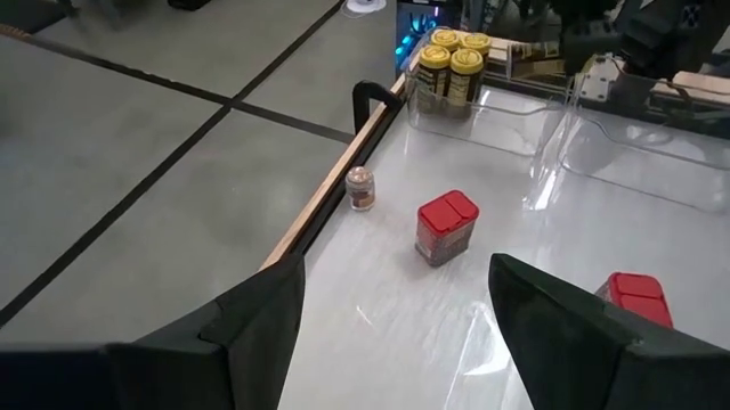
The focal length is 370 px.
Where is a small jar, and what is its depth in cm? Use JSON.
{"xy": [358, 180], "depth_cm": 51.1}
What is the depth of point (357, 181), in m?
0.512
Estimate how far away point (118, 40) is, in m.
2.731
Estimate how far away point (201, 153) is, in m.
1.922
